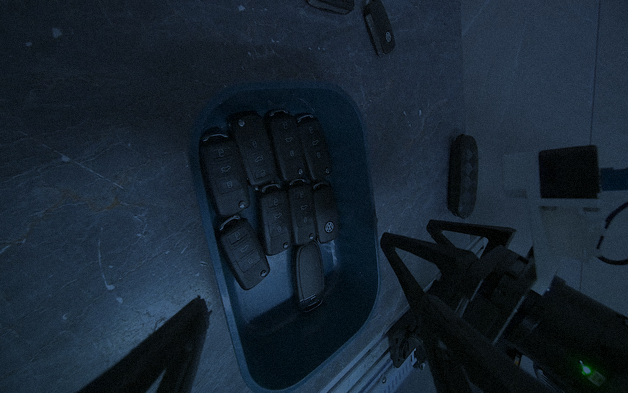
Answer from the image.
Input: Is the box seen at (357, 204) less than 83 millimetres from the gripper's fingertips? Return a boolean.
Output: False
